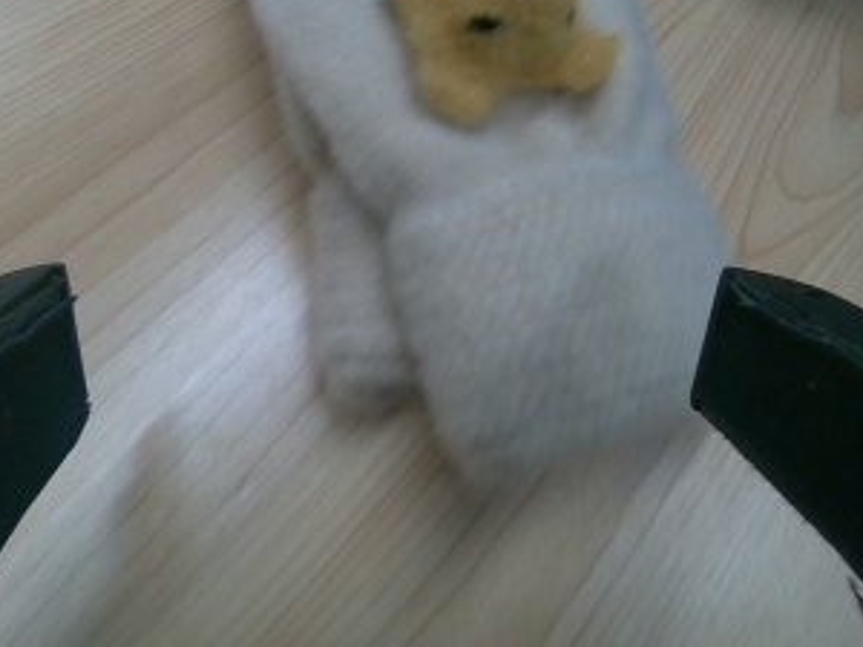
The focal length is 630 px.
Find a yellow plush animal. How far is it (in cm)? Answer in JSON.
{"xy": [499, 35], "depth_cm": 11.2}
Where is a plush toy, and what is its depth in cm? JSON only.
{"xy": [519, 254], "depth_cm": 11.2}
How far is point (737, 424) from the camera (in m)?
0.07
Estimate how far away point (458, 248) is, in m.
0.11
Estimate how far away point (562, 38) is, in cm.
11.6
